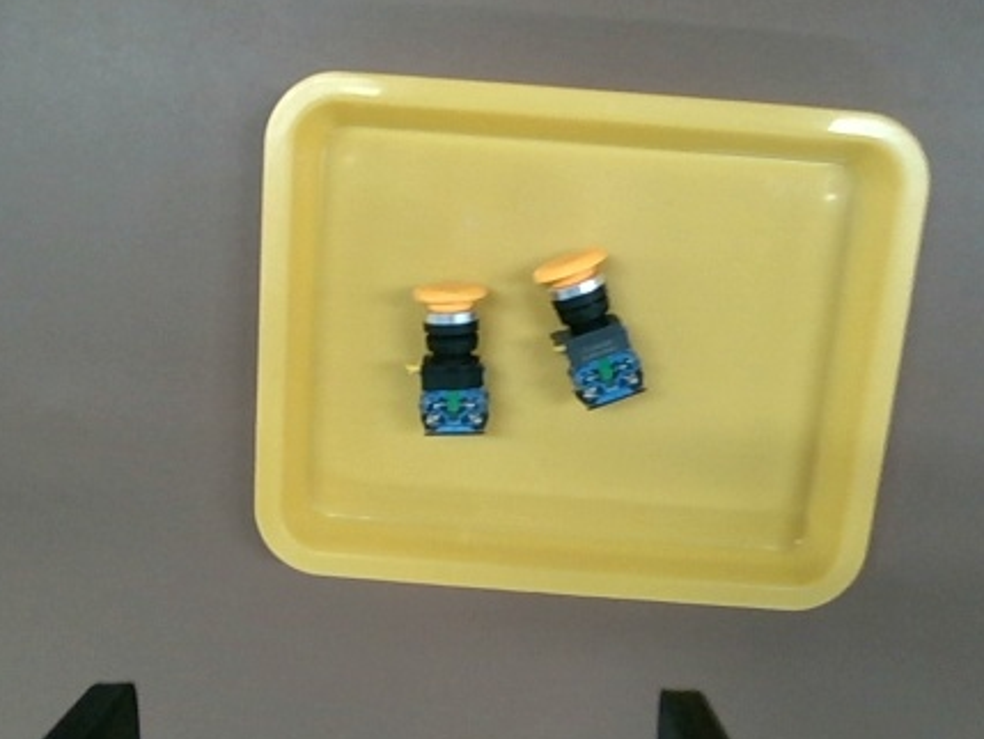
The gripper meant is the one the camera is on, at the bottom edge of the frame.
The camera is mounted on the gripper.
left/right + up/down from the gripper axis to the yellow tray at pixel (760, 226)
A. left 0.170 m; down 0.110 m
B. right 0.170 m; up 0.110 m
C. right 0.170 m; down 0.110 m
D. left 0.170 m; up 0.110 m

B.

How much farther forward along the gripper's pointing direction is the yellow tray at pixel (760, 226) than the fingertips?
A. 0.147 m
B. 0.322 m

B.

